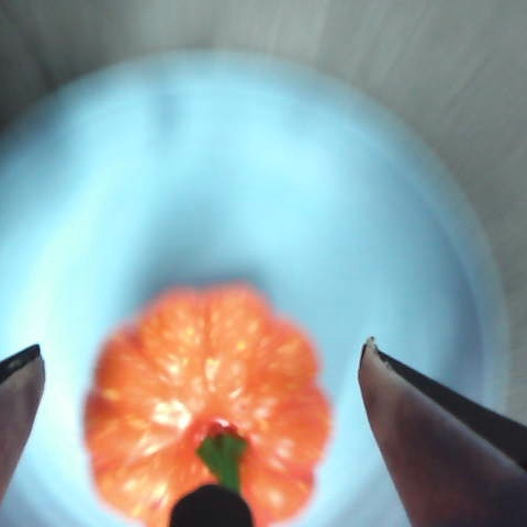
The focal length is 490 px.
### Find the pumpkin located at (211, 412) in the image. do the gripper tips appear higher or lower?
higher

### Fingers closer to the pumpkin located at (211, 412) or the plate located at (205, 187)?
the pumpkin

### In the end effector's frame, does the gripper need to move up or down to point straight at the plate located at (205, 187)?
up

